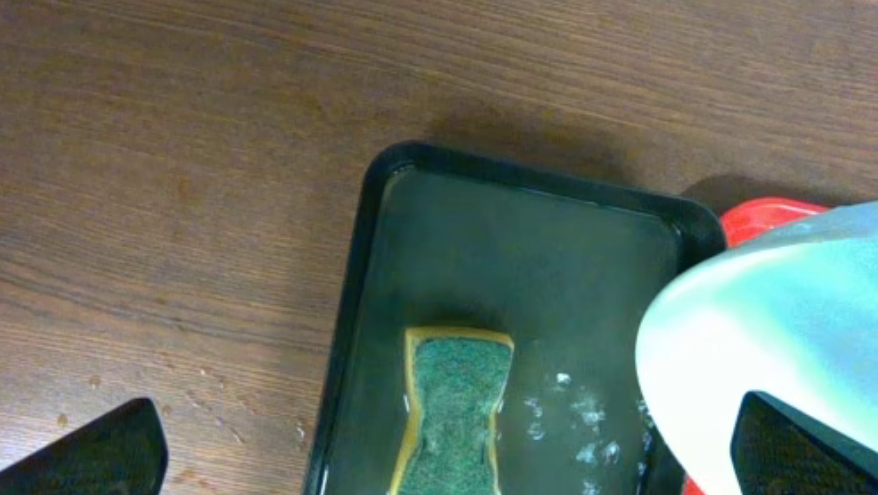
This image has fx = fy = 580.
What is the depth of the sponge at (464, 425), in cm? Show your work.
True size ≈ 4.5 cm
Endpoints: (408, 421), (495, 428)
Size in pixels = √((495 - 408)² + (428 - 421)²) = 87 px
Depth = focal length · true size / size in pixels = 580 · 4.5 / 87 = 30.0 cm
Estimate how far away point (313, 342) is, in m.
0.321
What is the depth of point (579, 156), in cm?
33.8
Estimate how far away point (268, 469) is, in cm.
31.5
